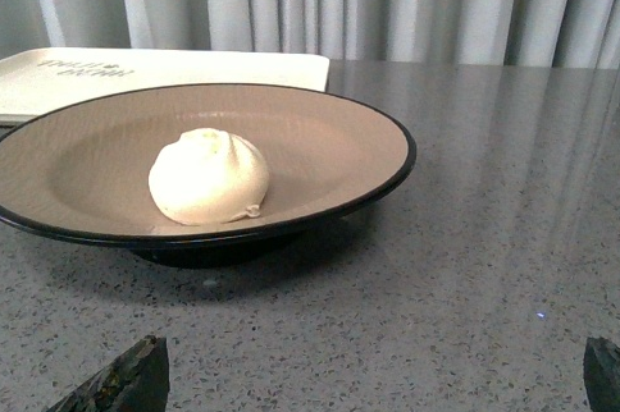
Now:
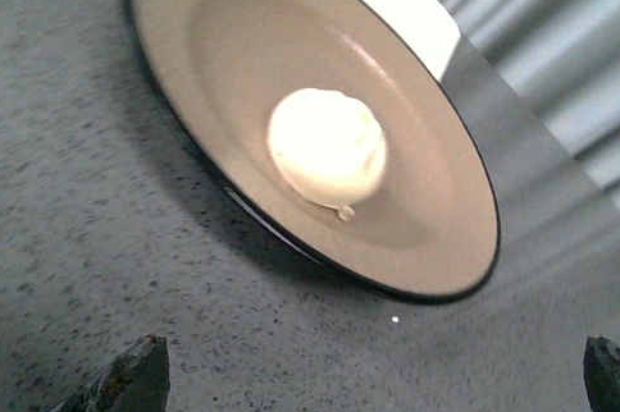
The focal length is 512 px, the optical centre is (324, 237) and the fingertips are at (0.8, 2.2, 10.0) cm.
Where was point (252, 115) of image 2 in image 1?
[144, 205]
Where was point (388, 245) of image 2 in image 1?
[309, 201]
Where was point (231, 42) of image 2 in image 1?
[103, 175]
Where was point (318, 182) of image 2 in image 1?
[210, 203]
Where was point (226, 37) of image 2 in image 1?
[97, 174]
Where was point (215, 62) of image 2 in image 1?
[92, 192]
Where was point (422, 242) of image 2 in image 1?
[337, 185]
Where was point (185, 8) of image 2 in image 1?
[38, 173]
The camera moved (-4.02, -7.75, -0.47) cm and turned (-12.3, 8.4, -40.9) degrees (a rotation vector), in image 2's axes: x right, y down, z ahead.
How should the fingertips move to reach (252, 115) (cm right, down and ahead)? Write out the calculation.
Same point in image 1: (144, 205)
Lens distortion: small
Without the rotation = (144, 205) rotated by (12.3, -8.4, 40.9) degrees = (162, -59)
Shift in y = -59 - 115 = -174 px
Pixels from centre = -59 - 237 = -296 px
Depth = (focal length * move down - pixels from centre * move ahead) / shift = (512 * (-7.75) - (-296) * (-0.47)) / (-174) = (-3968 - 139.12) / (-174) = -4107.12 / (-174) = 23.6 cm
Right of the camera = (x - centre x) * depth / focal length = (252 - 324) * 23.6 / 512 = -3.3 cm
Down from the camera = (y - centre y) * depth / focal length = (115 - 237) * 23.6 / 512 = -5.6 cm
Offset = (right, down, depth) - fingertips = (-3.3, -5.6, 23.6) - (0.8, 2.2, 10.0) = (-4.1, -7.8, 13.6) cm
Is that point where the fingertips would close? no
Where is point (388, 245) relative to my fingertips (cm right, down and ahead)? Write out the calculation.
Same point in image 1: (309, 201)
Lens distortion: small
Without the rotation = (309, 201) rotated by (12.3, -8.4, 40.9) degrees = (305, 68)
Shift in y = 68 - 245 = -177 px
Pixels from centre = 68 - 237 = -169 px
Depth = (focal length * move down - pixels from centre * move ahead) / shift = (512 * (-7.75) - (-169) * (-0.47)) / (-177) = (-3968 - 79.43) / (-177) = -4047.43 / (-177) = 22.9 cm
Right of the camera = (x - centre x) * depth / focal length = (388 - 324) * 22.9 / 512 = 2.9 cm
Down from the camera = (y - centre y) * depth / focal length = (245 - 237) * 22.9 / 512 = 0.4 cm
Offset = (right, down, depth) - fingertips = (2.9, 0.4, 22.9) - (0.8, 2.2, 10.0) = (2.1, -1.8, 12.9) cm
Is that point where the fingertips would close? no
